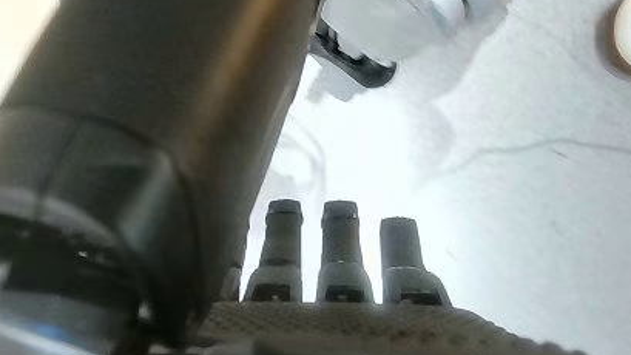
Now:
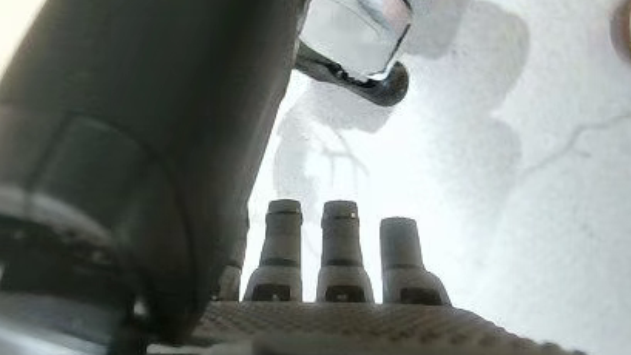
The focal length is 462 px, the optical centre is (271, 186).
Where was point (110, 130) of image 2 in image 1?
on the gripper
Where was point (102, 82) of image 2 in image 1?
on the gripper
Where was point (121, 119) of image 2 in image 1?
on the gripper
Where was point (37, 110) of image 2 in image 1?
on the gripper
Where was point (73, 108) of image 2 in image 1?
on the gripper
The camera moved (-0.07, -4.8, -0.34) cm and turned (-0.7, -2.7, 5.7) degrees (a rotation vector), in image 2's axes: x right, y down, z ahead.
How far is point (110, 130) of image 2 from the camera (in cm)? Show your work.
Same point in image 1: it moves with the camera, so can't triangulate
Depth ≈ 5.2 cm
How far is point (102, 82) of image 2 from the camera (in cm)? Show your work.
Same point in image 1: it moves with the camera, so can't triangulate
Depth ≈ 5.3 cm
